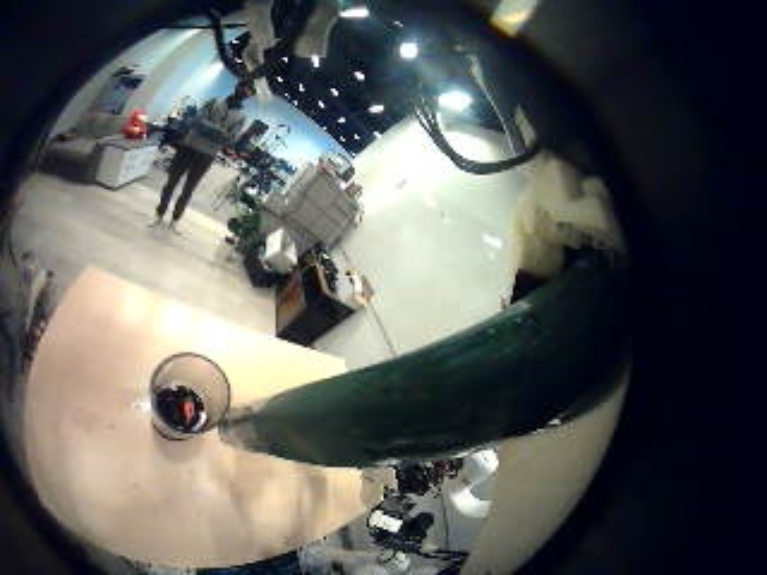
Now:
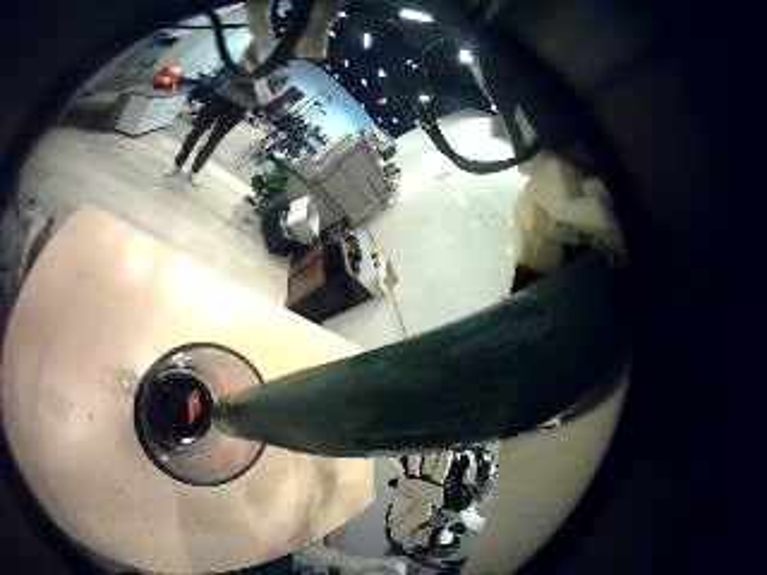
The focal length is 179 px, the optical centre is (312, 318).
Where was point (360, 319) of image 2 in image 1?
[345, 335]
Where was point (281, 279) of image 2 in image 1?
[268, 310]
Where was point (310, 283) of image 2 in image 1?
[294, 309]
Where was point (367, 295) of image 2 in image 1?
[349, 312]
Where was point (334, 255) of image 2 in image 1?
[312, 279]
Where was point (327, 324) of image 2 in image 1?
[315, 345]
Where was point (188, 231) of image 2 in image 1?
[176, 276]
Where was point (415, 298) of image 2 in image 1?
[393, 305]
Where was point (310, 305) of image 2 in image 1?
[297, 329]
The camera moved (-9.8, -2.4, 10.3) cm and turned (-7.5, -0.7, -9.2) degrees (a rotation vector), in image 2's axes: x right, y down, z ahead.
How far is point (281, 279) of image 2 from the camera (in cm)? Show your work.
Match in image 1: (268, 310)
Lens distortion: small
Without the rotation = (268, 310) rotated by (7.5, 0.7, 9.2) degrees = (273, 279)
Parallax in x = 273 - 281 = -8 px, too small to triangulate
Estimated depth ≈ 184.5 cm
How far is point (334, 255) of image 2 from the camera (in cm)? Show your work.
Match in image 1: (312, 279)
Lens distortion: small
Without the rotation = (312, 279) rotated by (7.5, 0.7, 9.2) degrees = (323, 254)
Parallax in x = 323 - 334 = -11 px
Pixels from centre = 323 - 312 = 11 px
Depth = (focal length × move right - pixels from centre × move ahead) / parallax = (179 × (-9.8) - 11 × 10.3) / (-11) = (-1754.2 - 113.3) / (-11) = -1867.5 / (-11) = 169.8 cm
